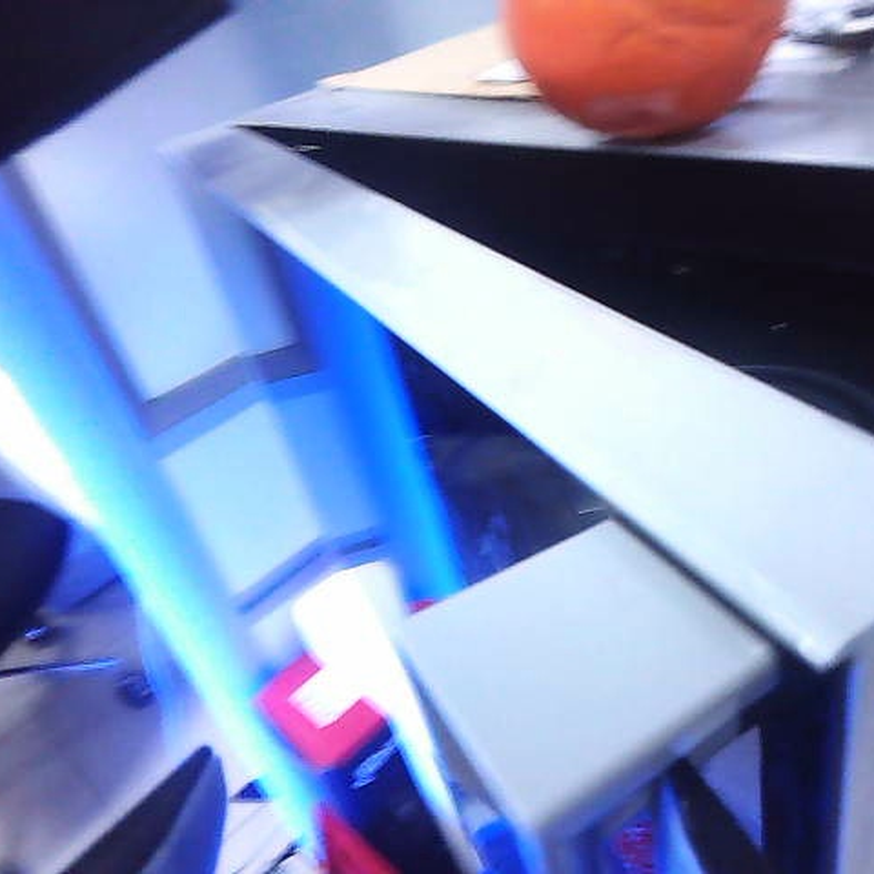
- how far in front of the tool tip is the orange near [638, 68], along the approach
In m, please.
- 0.152 metres
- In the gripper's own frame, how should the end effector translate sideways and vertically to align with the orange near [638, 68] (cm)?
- Right 3.5 centimetres and up 5.3 centimetres
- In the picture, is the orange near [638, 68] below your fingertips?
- No
